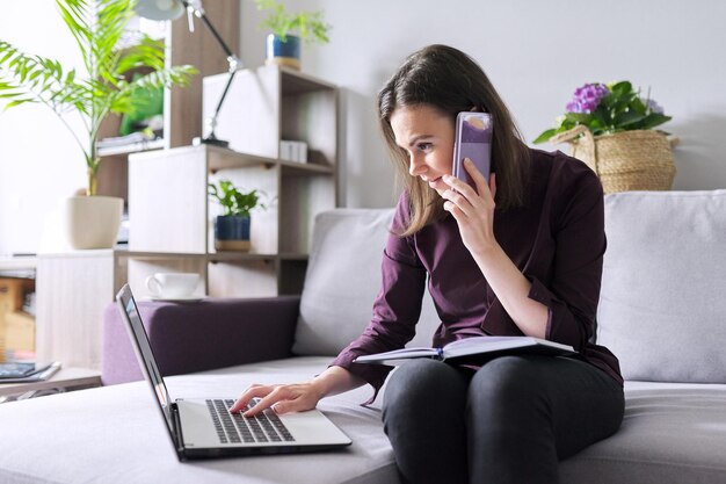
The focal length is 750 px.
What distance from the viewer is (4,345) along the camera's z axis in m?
3.09

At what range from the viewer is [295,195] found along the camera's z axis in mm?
2811

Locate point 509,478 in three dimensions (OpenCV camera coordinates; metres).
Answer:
(0.17, 0.28, 0.88)

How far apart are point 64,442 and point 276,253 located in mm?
1526

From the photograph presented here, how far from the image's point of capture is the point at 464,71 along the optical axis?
124 centimetres

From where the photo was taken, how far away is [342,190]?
2775 mm

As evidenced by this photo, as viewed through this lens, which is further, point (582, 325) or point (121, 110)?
point (121, 110)

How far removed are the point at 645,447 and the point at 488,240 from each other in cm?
37

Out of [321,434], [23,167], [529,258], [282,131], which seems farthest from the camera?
[23,167]

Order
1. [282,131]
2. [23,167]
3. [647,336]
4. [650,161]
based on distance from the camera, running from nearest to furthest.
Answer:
[647,336] < [650,161] < [282,131] < [23,167]

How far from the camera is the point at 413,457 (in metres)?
0.97

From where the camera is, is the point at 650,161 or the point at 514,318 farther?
the point at 650,161

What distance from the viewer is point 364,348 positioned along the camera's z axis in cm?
131

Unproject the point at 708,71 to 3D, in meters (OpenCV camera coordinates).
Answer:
(0.95, -0.47, 2.06)

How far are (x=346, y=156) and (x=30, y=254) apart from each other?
4.77ft

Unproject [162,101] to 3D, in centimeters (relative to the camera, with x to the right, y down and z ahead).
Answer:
(-82, -57, 306)

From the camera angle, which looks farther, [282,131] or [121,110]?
[282,131]

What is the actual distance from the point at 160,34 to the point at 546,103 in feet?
4.84

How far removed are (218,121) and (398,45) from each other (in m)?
0.71

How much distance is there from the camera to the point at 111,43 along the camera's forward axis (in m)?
2.26

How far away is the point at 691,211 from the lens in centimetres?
168

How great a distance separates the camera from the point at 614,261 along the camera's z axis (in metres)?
1.73

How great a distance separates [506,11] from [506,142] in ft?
4.27
